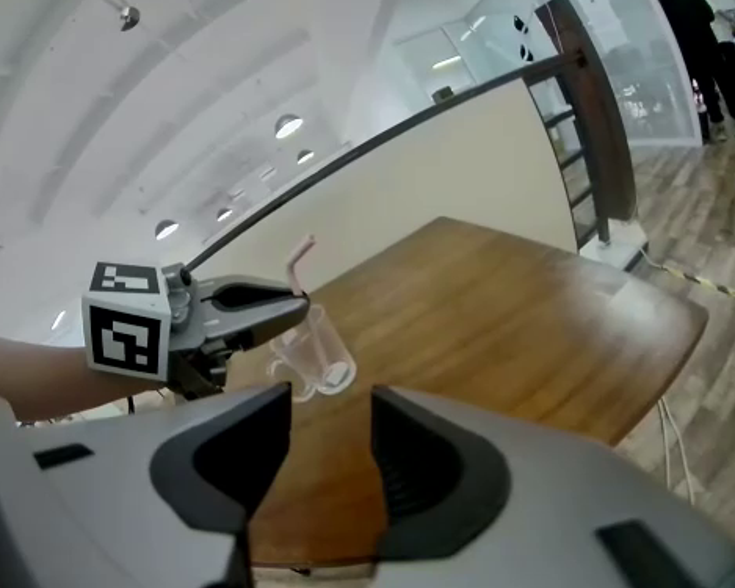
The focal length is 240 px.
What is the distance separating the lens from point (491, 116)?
56.9 centimetres

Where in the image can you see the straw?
(300, 256)

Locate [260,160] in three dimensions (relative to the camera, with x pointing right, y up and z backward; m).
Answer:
(-2.463, 3.144, -4.661)

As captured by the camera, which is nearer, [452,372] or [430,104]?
[452,372]

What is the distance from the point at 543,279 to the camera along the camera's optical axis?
0.270 metres

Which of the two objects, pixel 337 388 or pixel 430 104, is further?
pixel 430 104

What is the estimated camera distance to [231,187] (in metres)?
4.765

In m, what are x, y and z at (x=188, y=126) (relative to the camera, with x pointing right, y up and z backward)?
(-2.853, 2.717, -2.595)

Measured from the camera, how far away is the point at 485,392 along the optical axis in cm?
20.6

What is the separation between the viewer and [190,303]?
0.170 meters

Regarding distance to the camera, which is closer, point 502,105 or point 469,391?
point 469,391

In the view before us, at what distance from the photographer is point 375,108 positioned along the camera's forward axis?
10.309 ft

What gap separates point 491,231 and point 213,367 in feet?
1.615

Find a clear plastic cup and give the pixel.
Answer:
(322, 353)

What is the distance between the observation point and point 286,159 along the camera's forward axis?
4.993 m

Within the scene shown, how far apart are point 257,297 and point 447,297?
0.862 feet

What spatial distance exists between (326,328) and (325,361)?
4.3cm

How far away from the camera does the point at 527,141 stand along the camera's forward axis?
0.612m

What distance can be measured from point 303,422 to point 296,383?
8.5 cm
